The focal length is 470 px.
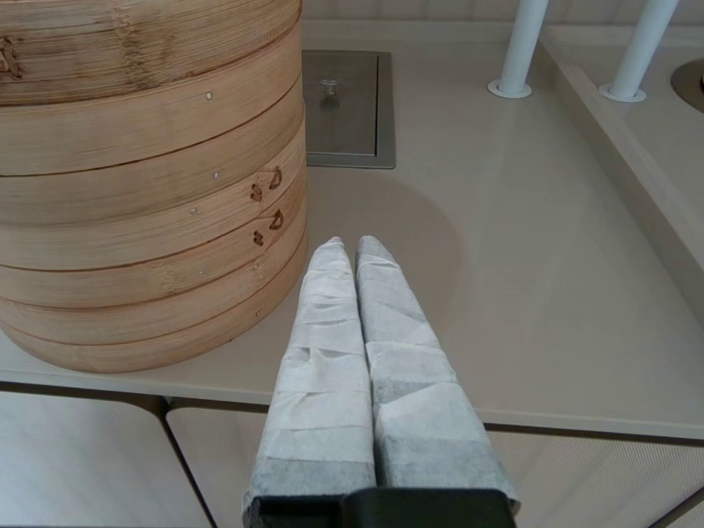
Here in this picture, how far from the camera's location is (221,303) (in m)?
0.283

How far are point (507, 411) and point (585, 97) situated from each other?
1.244ft

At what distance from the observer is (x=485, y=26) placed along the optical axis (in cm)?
68.2

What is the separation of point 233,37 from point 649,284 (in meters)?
0.343

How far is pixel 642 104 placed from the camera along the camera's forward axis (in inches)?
22.29

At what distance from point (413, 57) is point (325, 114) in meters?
0.179

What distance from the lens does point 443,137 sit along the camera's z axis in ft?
1.656

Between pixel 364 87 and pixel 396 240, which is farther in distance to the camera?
pixel 364 87

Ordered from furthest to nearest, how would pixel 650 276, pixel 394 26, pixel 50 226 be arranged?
pixel 394 26
pixel 650 276
pixel 50 226

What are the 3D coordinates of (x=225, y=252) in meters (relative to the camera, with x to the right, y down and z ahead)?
(-0.072, -0.006, 0.261)

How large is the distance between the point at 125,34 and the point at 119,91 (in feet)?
0.071

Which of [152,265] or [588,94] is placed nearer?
[152,265]

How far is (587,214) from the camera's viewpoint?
16.72 inches

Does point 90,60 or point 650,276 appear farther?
point 650,276

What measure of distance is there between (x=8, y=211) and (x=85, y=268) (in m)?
0.043

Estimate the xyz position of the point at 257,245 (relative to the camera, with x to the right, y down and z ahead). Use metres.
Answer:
(-0.057, -0.011, 0.277)

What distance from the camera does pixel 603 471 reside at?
12.91 inches

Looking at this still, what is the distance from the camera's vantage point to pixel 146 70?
182mm

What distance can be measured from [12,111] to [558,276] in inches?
14.21

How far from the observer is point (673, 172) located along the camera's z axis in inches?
18.85

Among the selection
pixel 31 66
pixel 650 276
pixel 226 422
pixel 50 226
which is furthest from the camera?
pixel 650 276

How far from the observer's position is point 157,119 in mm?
195

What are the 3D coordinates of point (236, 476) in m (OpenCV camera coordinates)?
(-0.089, 0.163, 0.355)
